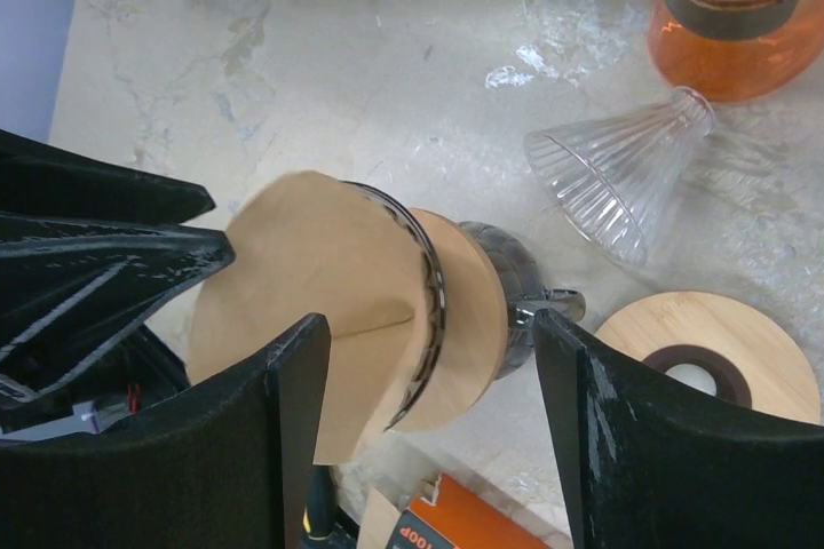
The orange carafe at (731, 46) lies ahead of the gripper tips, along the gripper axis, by 5.6 inches.
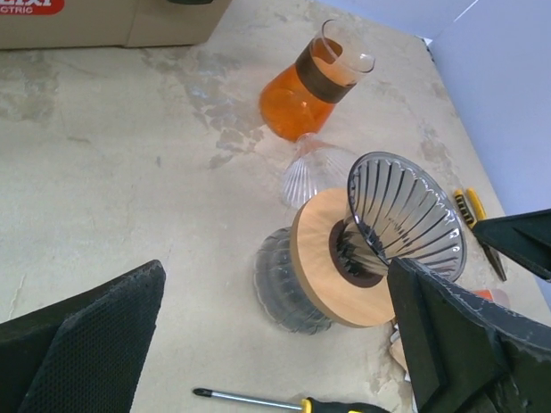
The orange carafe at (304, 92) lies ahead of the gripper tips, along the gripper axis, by 11.8 inches.
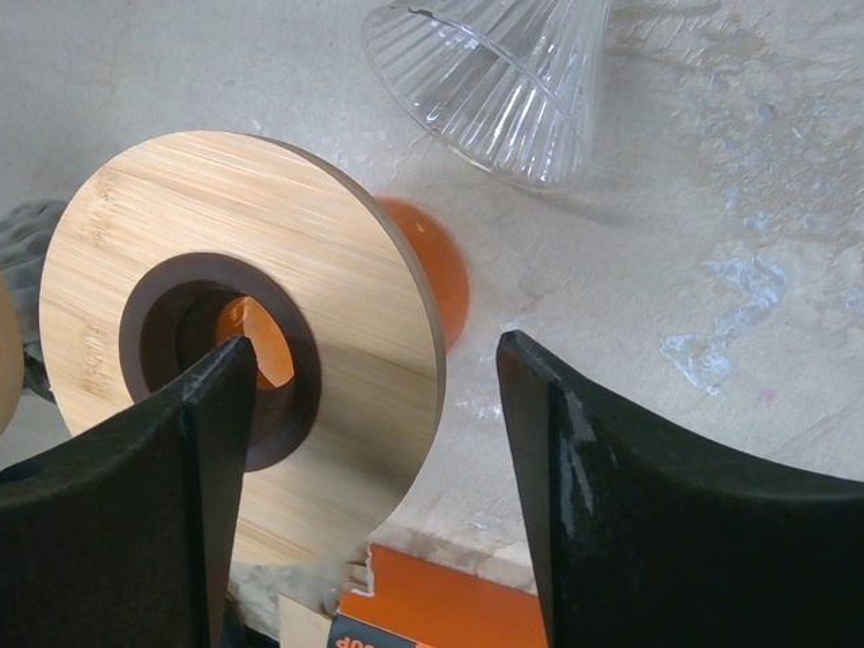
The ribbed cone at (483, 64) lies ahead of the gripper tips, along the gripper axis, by 6.8 inches.
